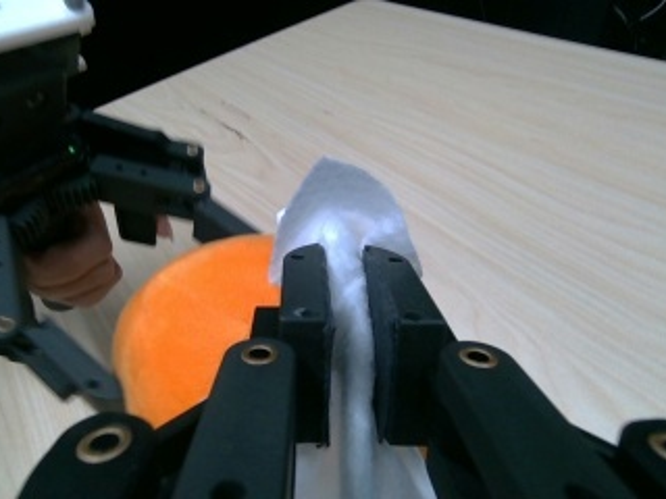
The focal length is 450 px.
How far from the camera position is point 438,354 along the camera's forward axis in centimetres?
7.5

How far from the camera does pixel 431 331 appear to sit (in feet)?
0.243

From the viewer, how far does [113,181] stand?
0.176m

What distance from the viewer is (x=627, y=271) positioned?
0.270m

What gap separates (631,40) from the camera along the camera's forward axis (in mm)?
1474

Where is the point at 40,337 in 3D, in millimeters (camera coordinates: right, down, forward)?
(-89, 27, 130)

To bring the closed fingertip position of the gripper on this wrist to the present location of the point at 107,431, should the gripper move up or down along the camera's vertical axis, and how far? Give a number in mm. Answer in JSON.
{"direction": "down", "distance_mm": 16}

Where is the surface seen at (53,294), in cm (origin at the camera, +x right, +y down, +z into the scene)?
(-12.8, 2.0, 19.6)

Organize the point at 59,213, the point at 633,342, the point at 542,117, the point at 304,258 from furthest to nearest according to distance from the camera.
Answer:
the point at 542,117 > the point at 633,342 > the point at 59,213 > the point at 304,258

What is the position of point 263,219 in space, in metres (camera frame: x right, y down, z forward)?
(-0.052, -0.022, 0.331)

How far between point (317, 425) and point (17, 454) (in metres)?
0.226

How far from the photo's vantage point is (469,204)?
32.3 cm

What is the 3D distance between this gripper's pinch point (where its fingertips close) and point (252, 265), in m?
0.036

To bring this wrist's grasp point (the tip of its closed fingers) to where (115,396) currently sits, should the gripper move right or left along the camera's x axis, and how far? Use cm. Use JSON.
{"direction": "left", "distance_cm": 5.9}

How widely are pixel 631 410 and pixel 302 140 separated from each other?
0.988 ft

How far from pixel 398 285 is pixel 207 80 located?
0.508 metres

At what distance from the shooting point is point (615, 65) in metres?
0.444

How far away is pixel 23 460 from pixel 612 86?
0.514 meters

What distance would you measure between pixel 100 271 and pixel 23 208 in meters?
0.055

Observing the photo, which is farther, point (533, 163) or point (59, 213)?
point (533, 163)

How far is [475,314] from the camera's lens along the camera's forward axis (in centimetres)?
25.7

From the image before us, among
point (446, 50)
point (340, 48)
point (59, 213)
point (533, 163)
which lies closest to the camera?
point (59, 213)

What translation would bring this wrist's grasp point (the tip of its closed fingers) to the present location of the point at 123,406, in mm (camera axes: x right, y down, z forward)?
(-58, 37, 8)

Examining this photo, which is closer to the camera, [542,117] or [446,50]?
[542,117]

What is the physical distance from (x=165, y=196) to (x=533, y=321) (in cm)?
19.9

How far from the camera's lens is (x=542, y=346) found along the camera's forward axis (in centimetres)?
24.0
